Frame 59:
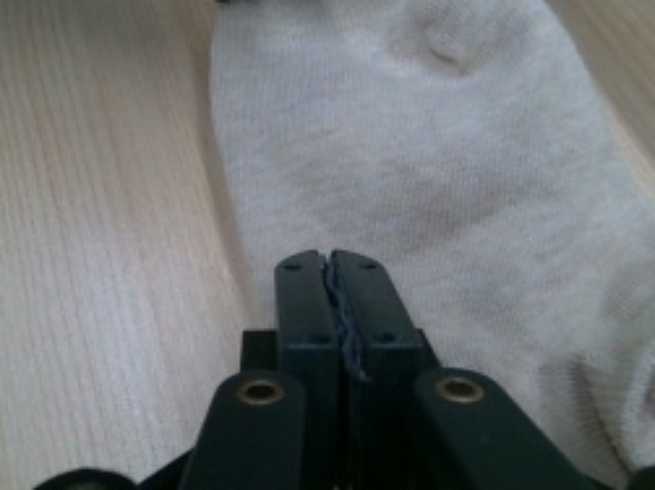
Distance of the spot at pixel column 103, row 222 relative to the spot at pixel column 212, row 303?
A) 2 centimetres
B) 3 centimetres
B) 3 centimetres
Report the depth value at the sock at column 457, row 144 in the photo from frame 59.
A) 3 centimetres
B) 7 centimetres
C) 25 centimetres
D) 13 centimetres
D) 13 centimetres
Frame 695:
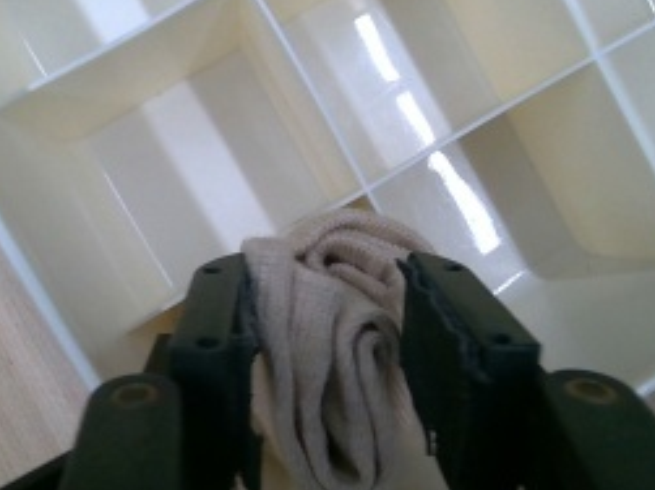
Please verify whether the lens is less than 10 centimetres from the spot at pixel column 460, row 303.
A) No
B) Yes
B) Yes
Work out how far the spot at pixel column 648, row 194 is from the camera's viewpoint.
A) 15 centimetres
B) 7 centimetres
A) 15 centimetres
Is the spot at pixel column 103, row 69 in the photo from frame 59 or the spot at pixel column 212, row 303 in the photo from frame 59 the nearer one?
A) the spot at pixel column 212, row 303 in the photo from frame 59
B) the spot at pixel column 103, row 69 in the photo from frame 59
A) the spot at pixel column 212, row 303 in the photo from frame 59
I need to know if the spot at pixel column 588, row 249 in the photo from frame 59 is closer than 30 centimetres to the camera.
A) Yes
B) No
A) Yes
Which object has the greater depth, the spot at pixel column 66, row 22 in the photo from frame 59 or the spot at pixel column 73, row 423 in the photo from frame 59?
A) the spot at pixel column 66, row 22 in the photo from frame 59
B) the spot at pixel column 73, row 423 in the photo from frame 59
A) the spot at pixel column 66, row 22 in the photo from frame 59
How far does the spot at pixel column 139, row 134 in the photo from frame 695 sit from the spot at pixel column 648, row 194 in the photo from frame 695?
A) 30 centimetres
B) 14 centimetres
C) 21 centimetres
B) 14 centimetres
